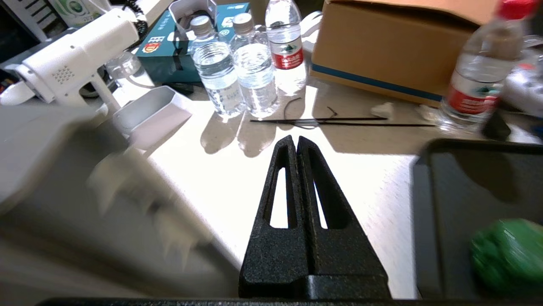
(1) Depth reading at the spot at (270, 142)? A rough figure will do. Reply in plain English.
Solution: The scene depth at the spot at (270, 142) is 50 centimeters.
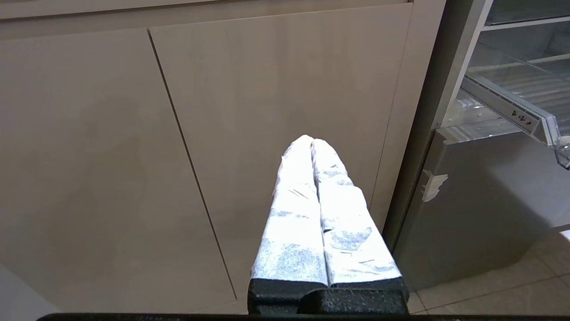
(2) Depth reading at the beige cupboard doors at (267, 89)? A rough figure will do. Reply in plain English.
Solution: The scene depth at the beige cupboard doors at (267, 89) is 55 centimeters.
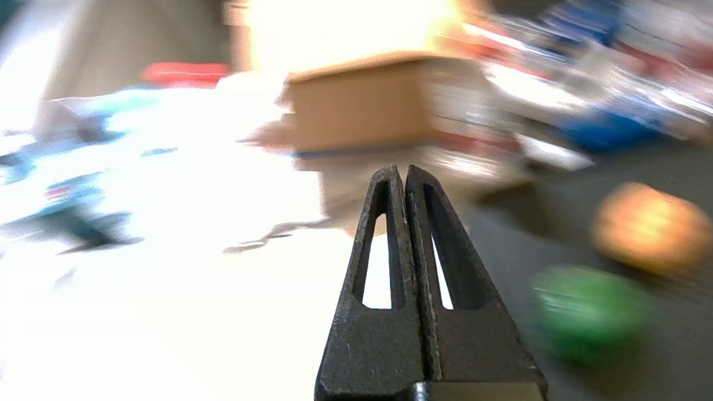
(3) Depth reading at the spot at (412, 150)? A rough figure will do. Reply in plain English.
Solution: The scene depth at the spot at (412, 150) is 59 centimeters.
